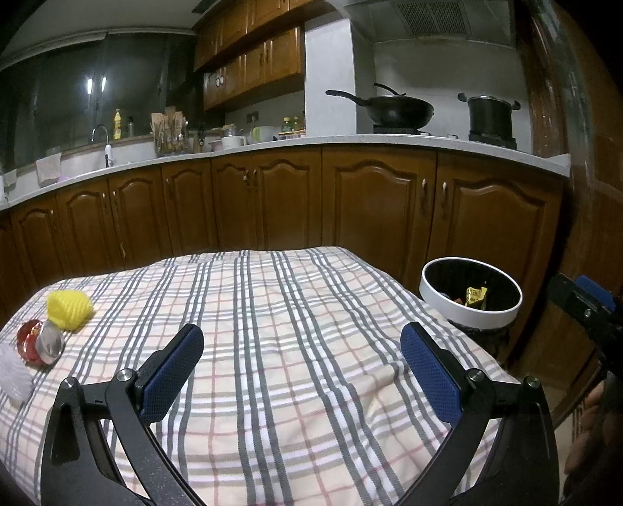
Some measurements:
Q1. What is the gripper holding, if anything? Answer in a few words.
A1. Nothing, its jaws are empty.

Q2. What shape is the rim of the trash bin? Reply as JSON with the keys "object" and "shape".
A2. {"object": "trash bin rim", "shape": "round"}

Q3. depth check: point [337, 229] beyond the plaid cloth at pixel [272, 331]?
A3. yes

Q4. Depth estimate for point [250, 120], please. Reply in plain English.
A4. The camera is 1.838 m from point [250, 120].

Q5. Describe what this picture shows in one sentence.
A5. An open gripper with blue pads is over a plaid cloth in a kitchen with brown wooden cabinets, a wok and a pot on the counter, and a trash bin to the right.

Q6. Looking at this photo, what's the depth of the white-rimmed trash bin at pixel [471, 315]? Reply in plain English.
A6. It's 0.267 m away.

Q7. Compare point [202, 80] with point [371, 365]: which one is closer to the camera? Reply in plain English.
A7. Going with point [371, 365].

